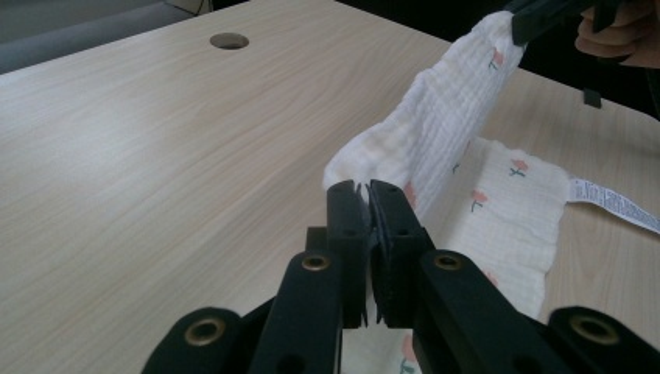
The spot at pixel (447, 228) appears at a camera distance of 264 mm.
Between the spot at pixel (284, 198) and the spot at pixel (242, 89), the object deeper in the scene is the spot at pixel (242, 89).
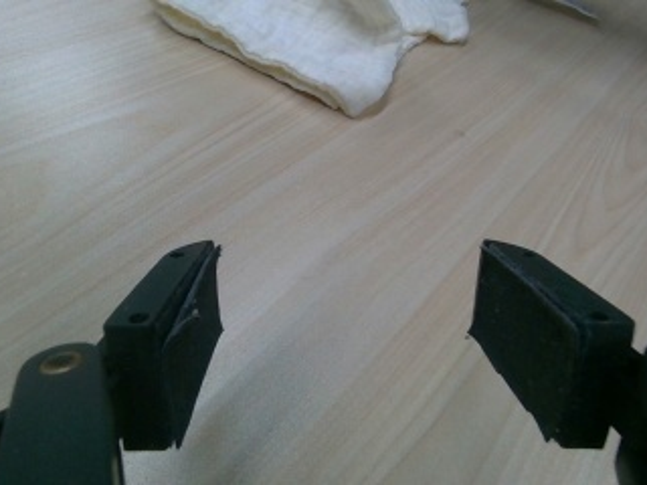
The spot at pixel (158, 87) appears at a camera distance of 212 mm.
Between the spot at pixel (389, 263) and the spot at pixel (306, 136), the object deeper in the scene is the spot at pixel (306, 136).
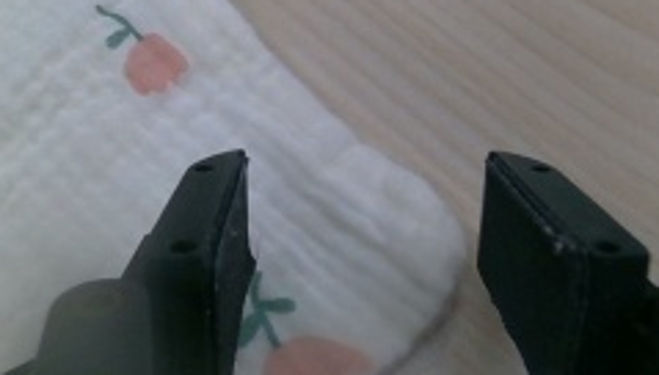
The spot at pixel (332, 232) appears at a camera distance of 120 mm.
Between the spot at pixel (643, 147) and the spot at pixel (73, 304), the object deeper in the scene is the spot at pixel (643, 147).
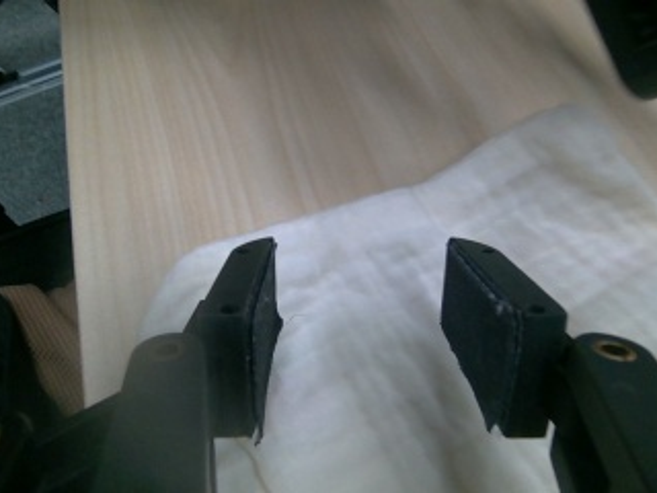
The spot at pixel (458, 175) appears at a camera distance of 150 mm.
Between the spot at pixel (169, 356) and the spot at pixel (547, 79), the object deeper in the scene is the spot at pixel (547, 79).
